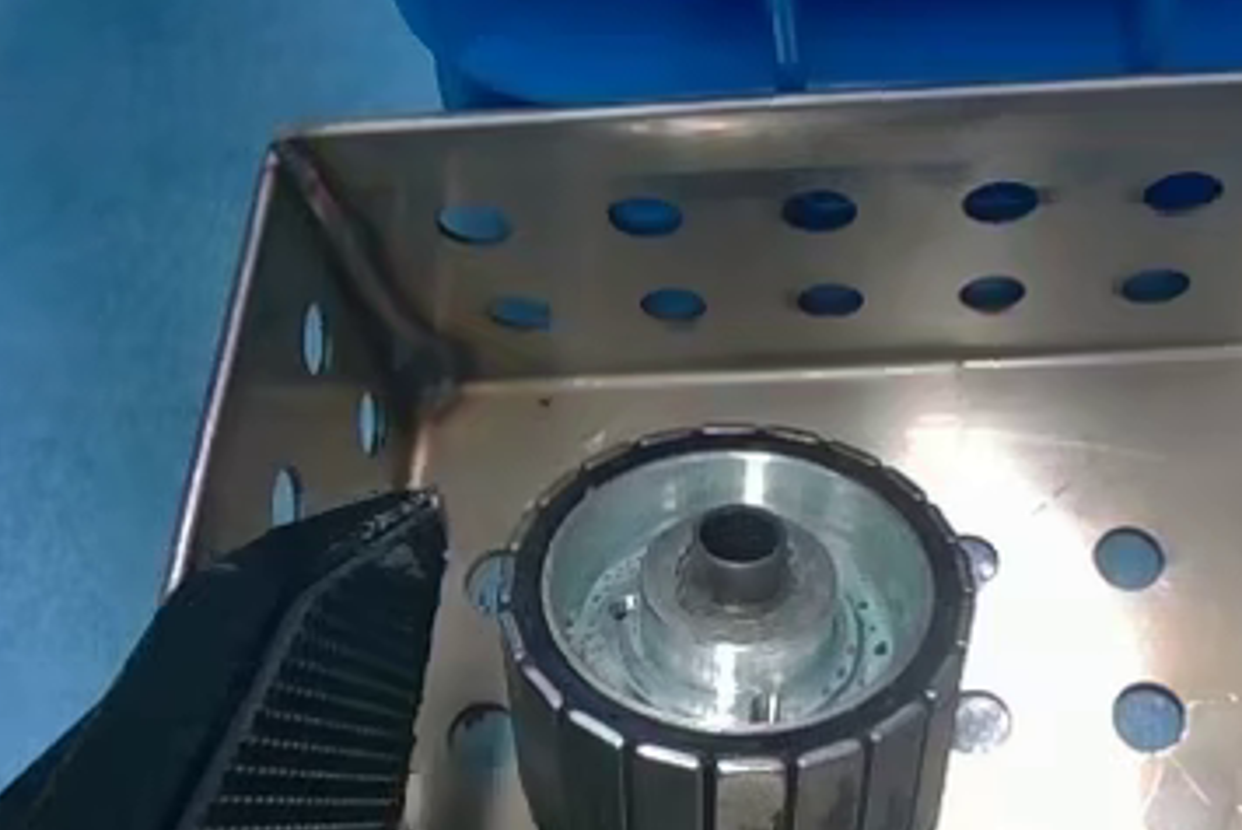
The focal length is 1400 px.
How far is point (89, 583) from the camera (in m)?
0.137
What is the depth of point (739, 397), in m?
0.138
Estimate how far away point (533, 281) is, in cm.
12.8
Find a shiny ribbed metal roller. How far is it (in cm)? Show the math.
Pixel: (736, 625)
Opposite edges: (509, 681), (956, 681)
Apparent span = 956 - 509 = 447 px
Actual span ≈ 3.2 cm
Depth = focal length · actual span / apparent span = 1400 · 3.2 / 447 = 10.0 cm
